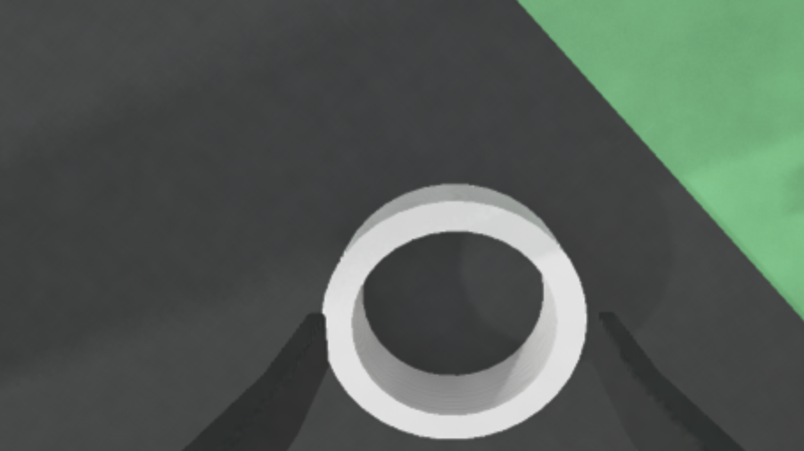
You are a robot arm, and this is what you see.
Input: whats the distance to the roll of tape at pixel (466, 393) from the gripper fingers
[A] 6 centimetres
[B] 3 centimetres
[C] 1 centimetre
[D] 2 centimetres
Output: [A] 6 centimetres
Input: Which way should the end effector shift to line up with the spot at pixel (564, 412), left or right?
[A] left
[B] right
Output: [B] right
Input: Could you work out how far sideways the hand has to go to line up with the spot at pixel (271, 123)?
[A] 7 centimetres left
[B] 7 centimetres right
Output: [A] 7 centimetres left
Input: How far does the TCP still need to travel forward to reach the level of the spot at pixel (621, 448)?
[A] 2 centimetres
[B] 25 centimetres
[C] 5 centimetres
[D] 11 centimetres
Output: [C] 5 centimetres
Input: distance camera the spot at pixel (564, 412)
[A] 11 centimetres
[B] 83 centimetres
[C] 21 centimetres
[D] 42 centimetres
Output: [C] 21 centimetres
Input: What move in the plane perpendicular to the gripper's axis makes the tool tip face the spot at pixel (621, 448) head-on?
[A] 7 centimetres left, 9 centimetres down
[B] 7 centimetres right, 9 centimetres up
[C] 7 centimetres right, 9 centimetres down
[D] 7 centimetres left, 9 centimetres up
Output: [C] 7 centimetres right, 9 centimetres down
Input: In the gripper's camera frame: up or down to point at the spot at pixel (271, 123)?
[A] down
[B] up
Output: [B] up
